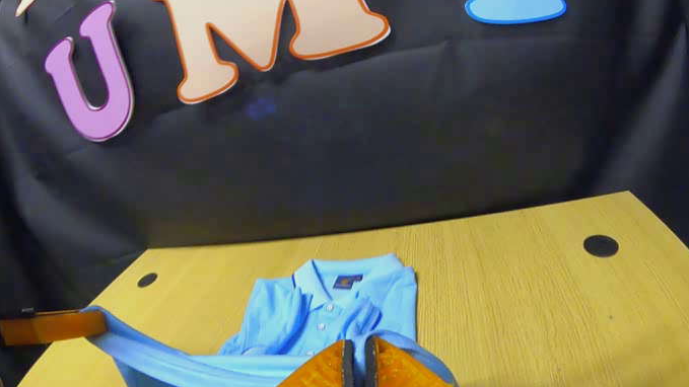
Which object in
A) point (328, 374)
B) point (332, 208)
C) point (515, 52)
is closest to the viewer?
point (328, 374)

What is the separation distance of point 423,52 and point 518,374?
0.463 meters

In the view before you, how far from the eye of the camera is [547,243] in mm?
394

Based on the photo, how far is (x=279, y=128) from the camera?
489 millimetres

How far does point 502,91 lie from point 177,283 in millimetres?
670

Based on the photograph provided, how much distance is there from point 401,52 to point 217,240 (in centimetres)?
52.1

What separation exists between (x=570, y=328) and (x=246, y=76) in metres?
0.572

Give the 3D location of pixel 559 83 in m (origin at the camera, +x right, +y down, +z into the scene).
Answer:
(0.328, -0.195, 0.391)

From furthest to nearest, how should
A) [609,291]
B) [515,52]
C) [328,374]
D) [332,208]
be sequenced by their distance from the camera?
[332,208]
[515,52]
[609,291]
[328,374]

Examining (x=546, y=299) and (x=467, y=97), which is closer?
(x=546, y=299)

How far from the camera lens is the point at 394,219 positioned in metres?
0.544

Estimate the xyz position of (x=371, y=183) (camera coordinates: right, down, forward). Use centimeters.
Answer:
(4.4, -1.7, 51.6)

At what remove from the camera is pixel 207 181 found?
0.548m

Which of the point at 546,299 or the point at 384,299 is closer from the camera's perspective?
the point at 546,299

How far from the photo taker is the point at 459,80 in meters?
0.418

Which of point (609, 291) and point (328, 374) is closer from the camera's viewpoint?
point (328, 374)

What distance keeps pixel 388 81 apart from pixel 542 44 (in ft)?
0.824

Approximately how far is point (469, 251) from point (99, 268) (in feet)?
2.933

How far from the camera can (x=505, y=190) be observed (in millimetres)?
488

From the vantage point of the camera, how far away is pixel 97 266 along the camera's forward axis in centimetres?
68.0

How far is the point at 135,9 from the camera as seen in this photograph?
38.2 centimetres

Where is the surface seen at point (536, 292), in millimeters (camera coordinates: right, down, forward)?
(230, 135, 324)

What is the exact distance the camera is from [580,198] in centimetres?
47.7
